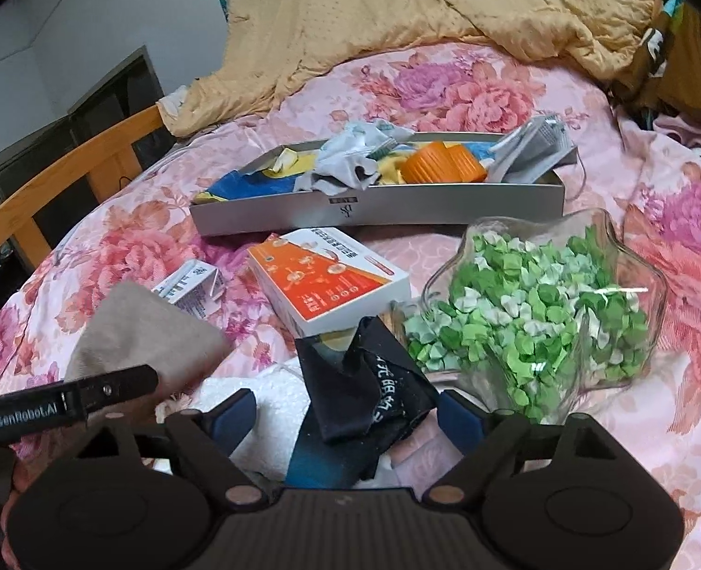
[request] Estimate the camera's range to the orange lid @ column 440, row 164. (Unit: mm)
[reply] About 261 millimetres.
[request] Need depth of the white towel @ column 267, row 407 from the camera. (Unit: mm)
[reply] About 164 millimetres.
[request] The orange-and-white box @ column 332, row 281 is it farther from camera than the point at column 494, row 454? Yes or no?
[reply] Yes.
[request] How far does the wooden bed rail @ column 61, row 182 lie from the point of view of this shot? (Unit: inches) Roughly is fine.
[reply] About 17 inches.
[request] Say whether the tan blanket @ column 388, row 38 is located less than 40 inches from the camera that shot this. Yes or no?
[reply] Yes.
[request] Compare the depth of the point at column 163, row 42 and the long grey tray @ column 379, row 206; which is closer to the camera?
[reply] The long grey tray @ column 379, row 206.
